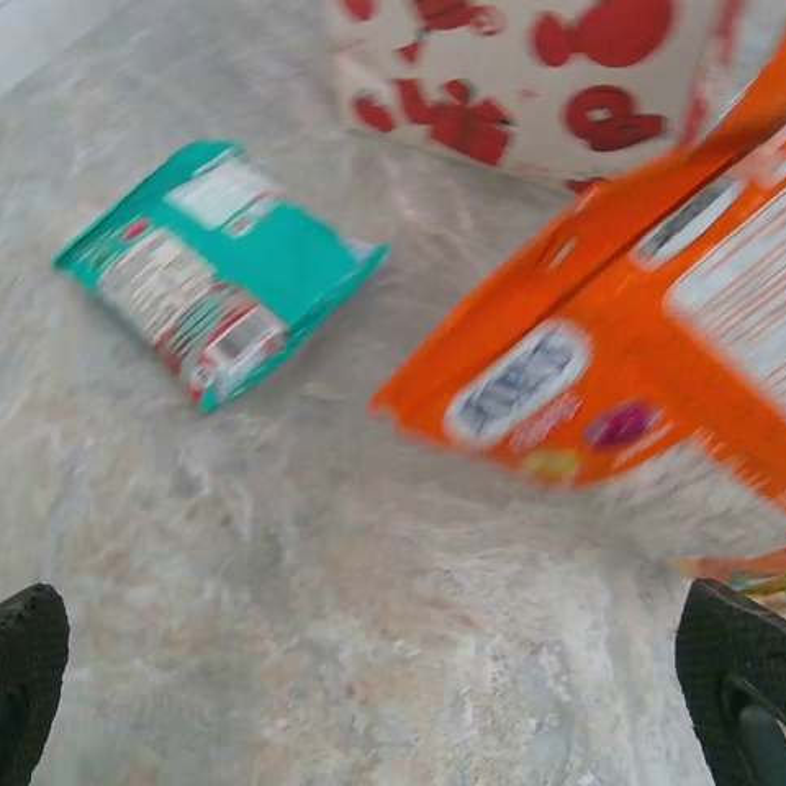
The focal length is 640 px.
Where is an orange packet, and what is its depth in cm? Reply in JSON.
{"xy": [683, 343], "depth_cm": 14.2}
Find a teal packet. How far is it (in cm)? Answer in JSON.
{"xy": [221, 271], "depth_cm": 33.4}
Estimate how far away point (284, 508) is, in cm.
29.9
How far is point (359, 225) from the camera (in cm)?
38.4
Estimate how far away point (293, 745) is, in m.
0.249
